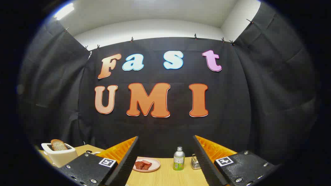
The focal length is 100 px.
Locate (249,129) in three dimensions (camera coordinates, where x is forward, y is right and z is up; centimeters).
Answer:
(69.1, 81.8, -39.4)

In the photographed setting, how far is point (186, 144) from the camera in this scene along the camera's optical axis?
0.718m

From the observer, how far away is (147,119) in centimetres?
80.7

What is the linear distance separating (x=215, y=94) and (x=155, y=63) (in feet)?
2.177

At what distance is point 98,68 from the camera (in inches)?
41.40

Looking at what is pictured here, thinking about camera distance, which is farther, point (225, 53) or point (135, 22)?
point (135, 22)

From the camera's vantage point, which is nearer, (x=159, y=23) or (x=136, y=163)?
(x=136, y=163)

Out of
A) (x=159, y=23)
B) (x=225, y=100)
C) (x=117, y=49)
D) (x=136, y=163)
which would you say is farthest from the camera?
(x=159, y=23)

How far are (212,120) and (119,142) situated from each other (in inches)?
33.60

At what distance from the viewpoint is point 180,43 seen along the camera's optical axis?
109.1cm

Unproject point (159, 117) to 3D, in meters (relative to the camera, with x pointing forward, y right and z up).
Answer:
(0.807, -0.046, -0.224)

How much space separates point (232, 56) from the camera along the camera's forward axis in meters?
0.941

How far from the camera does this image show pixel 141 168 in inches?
16.39

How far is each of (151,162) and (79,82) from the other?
127.4 centimetres

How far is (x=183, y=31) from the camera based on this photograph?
156.3 cm

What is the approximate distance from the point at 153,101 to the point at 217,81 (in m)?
0.622

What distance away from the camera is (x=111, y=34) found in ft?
4.896
